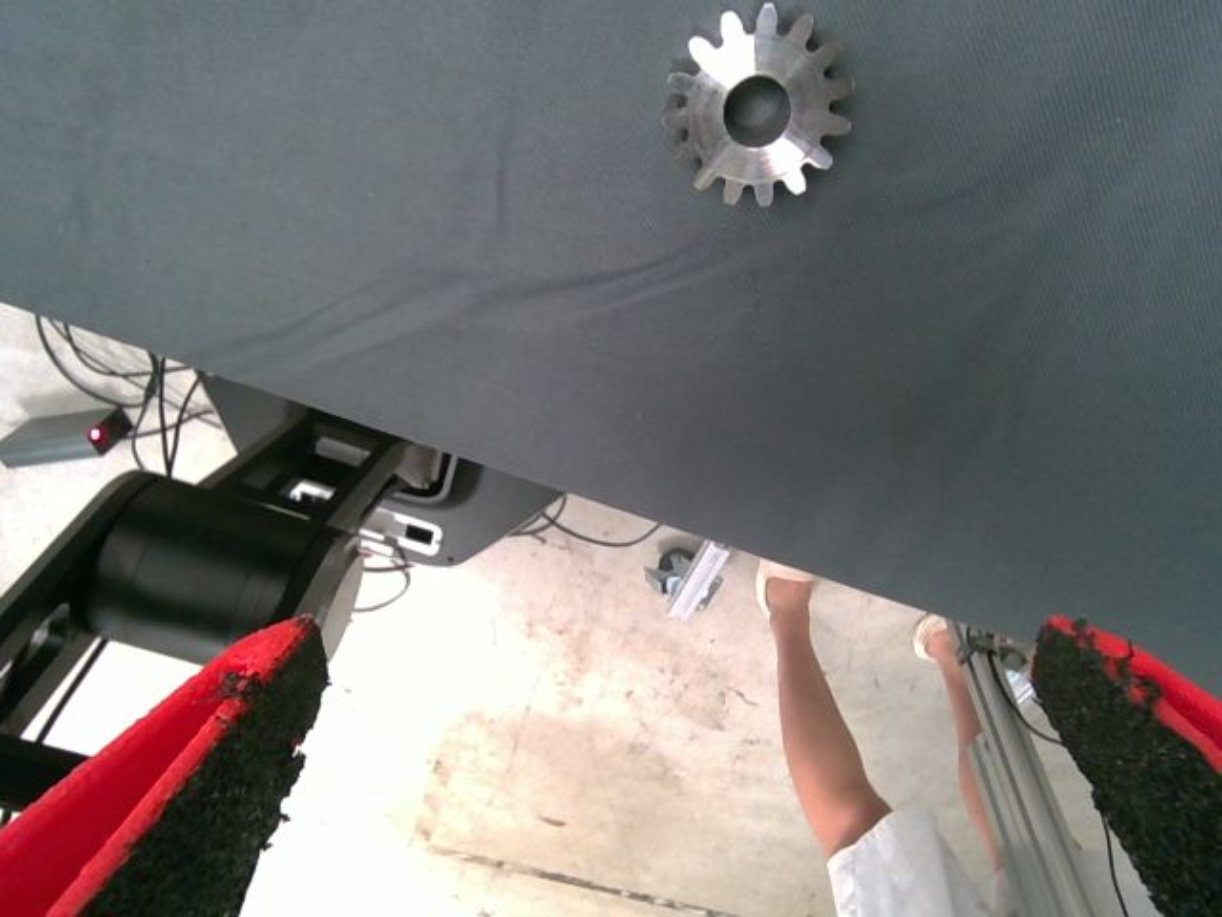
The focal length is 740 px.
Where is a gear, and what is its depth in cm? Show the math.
Position in the image: (766, 71)
Endpoints: (677, 133), (833, 78)
Span in the image = sqrt((833 - 677)^2 + (133 - 78)^2) = 165 px
True span: about 3.6 cm
Distance = focal length * true span / span in the image = 740 * 3.6 / 165 = 16.1 cm
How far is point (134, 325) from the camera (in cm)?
24.0
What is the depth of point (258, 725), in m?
0.079
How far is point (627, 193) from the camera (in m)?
0.201
